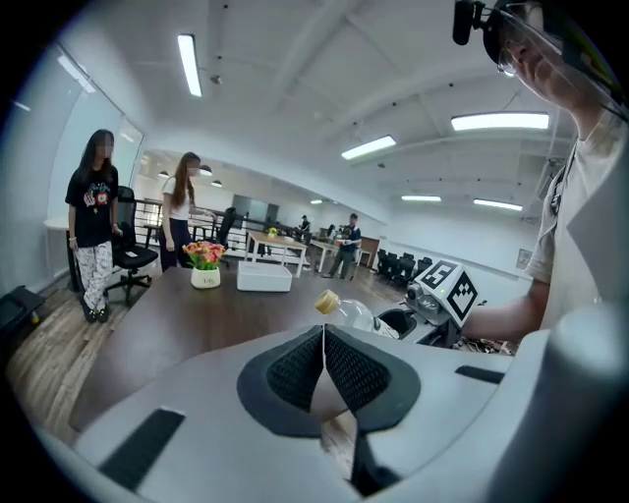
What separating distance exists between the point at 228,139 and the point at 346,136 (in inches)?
110.28

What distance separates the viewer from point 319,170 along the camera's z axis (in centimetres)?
400.4

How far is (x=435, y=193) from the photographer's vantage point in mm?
3944

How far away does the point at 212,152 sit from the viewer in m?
2.53

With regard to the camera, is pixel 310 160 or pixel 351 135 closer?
pixel 351 135

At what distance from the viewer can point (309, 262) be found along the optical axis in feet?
14.81

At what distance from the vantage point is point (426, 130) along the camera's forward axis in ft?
6.75

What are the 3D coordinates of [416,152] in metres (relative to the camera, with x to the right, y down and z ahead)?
(2.220, -2.333, 2.750)

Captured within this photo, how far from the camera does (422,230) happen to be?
4763 mm

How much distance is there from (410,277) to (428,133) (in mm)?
3824

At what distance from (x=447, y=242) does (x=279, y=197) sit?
6928 millimetres

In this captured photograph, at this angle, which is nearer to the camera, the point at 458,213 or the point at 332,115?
the point at 332,115

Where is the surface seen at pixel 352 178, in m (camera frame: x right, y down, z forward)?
(1.033, -2.457, 4.585)

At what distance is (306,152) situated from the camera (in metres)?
3.65

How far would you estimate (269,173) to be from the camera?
10.911 ft

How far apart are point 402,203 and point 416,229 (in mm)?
1238

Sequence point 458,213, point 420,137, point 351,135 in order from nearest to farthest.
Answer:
point 420,137, point 351,135, point 458,213

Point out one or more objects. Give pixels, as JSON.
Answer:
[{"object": "bottle", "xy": [348, 311]}]
